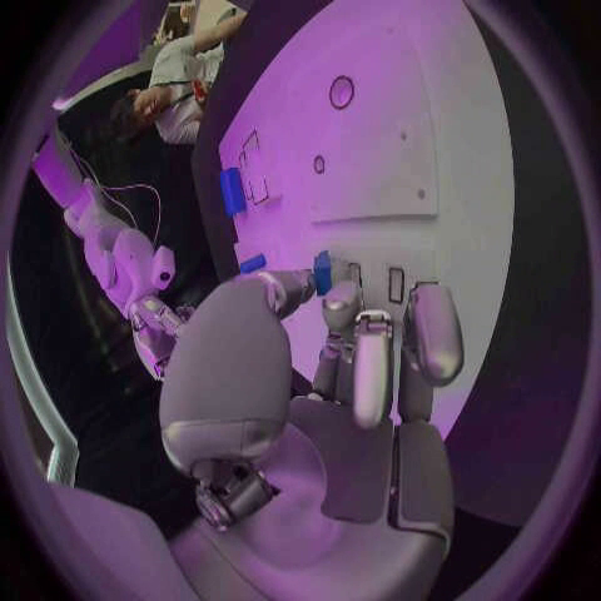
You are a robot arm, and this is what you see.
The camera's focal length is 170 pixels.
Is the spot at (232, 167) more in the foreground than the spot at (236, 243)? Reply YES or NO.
YES
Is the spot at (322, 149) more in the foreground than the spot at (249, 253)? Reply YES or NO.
YES
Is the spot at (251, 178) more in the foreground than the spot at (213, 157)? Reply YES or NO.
YES
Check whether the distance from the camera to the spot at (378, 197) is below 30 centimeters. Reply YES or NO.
YES
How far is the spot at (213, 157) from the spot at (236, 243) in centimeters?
17.2 centimeters
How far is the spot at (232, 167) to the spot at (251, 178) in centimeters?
7.0 centimeters
